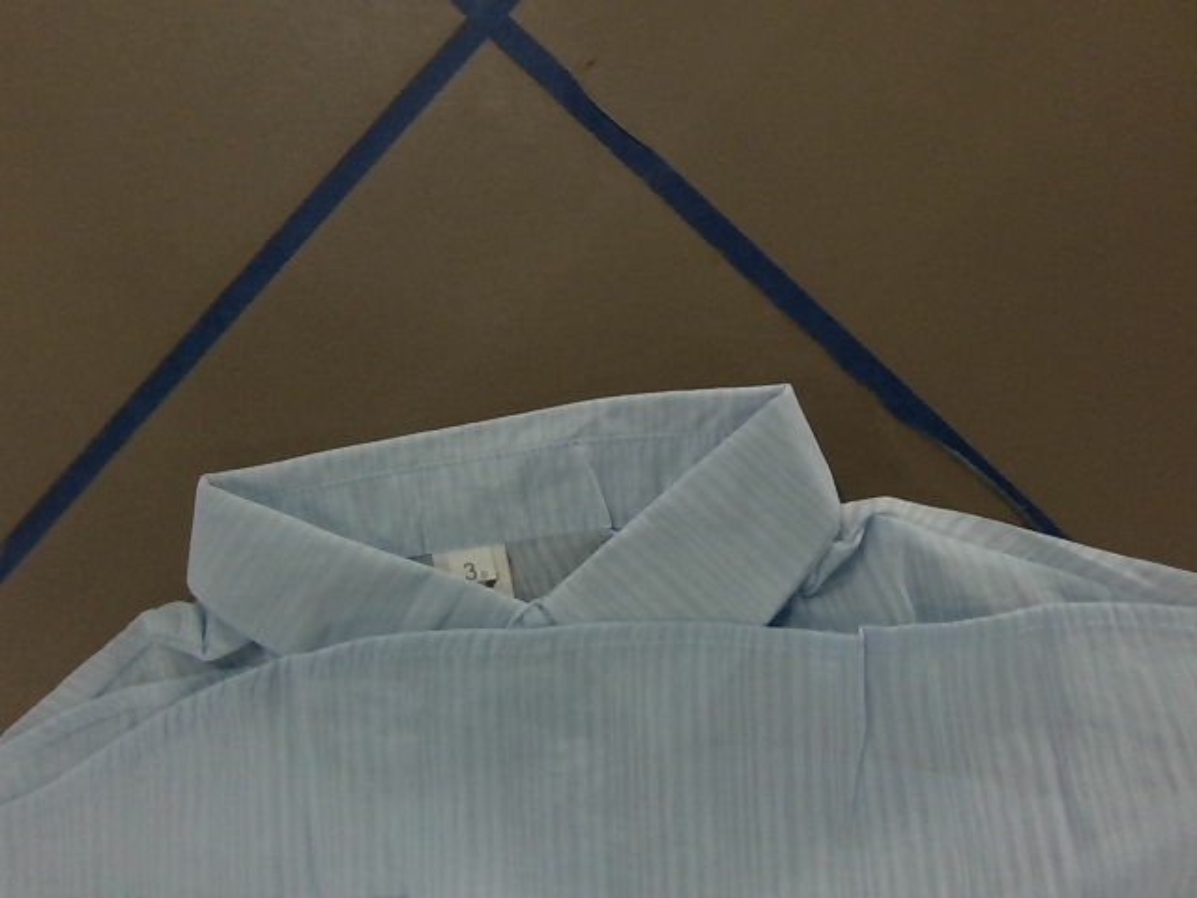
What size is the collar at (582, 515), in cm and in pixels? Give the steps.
Actual size: about 21.7 cm
Opposite edges: (191, 541), (838, 499)
Size in the image = sqrt((838 - 191)^2 + (541 - 499)^2) = 648 px
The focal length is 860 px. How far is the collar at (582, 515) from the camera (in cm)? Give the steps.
Distance = focal length * actual size / size in the image = 860 * 21.7 / 648 = 28.8 cm
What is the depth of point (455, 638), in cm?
28.9
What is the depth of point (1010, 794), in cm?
26.2
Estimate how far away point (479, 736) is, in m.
0.288
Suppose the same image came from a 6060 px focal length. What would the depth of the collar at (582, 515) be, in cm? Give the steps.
Distance = focal length * actual size / size in the image = 6060 * 21.7 / 648 = 202.9 cm
